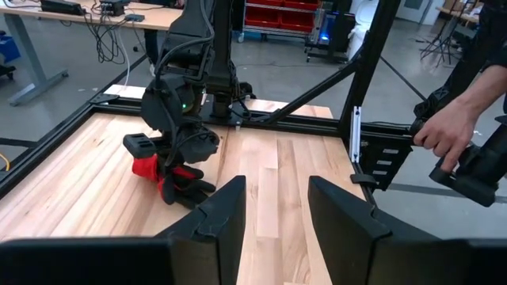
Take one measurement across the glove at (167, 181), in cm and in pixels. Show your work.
Real span ≈ 16.7 cm
Edge pixels: (132, 169), (205, 194)
Span in the image = √((205 − 132)² + (194 − 169)²) = 77 px
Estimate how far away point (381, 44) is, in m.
0.605
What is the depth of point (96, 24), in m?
1.796
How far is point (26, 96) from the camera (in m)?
2.299
